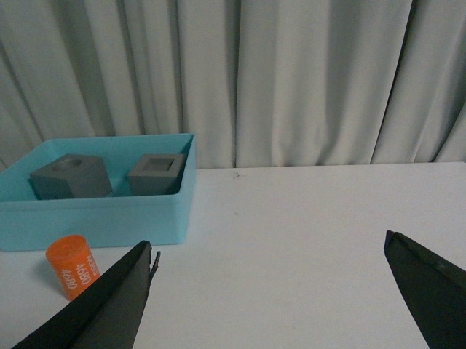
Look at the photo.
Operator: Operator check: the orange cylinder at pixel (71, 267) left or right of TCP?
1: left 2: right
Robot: 1
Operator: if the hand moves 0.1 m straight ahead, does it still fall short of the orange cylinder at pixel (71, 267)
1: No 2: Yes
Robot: 2
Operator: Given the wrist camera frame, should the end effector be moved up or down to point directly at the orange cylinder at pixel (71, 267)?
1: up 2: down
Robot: 2
